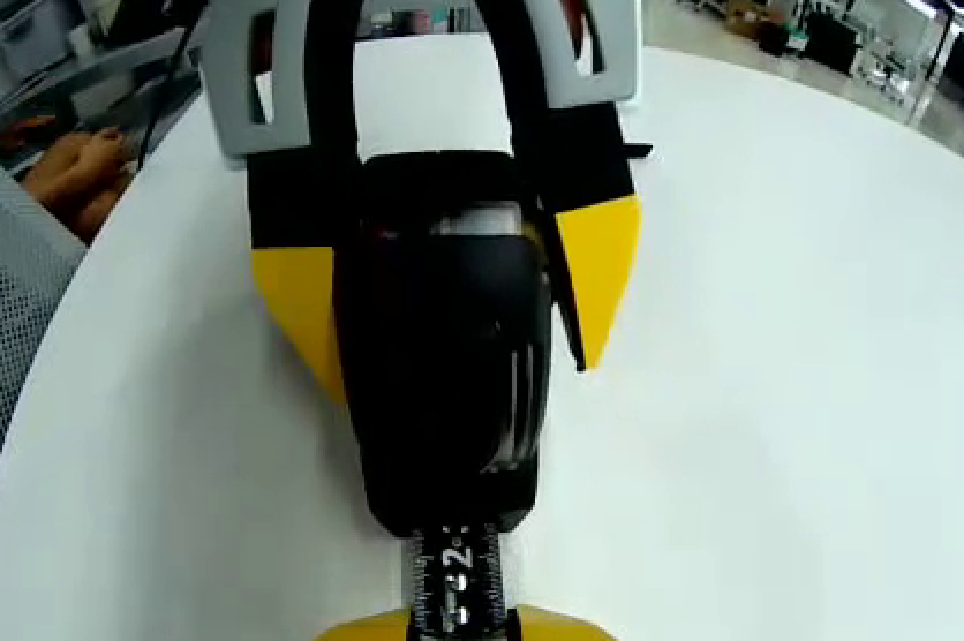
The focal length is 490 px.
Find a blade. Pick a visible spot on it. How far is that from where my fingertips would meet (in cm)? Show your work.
Where the fingertips would meet: pixel (484, 606), depth ~ 12.5 cm
Blade: pixel (457, 577), depth ~ 12.0 cm
Forward = object depth - fingertip depth = 12.0 - 12.5 = -0.5 cm
Right of the fingertips ~ -0.7 cm
Down from the fingertips ~ -1.1 cm
Straight-line distance = sqrt(forward**2 + right**2 + down**2) = sqrt((-0.5)**2 + (-0.7)**2 + (-1.1)**2) = 1.4 cm
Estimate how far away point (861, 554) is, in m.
0.13
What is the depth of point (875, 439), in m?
0.15
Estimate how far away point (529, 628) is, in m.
0.09
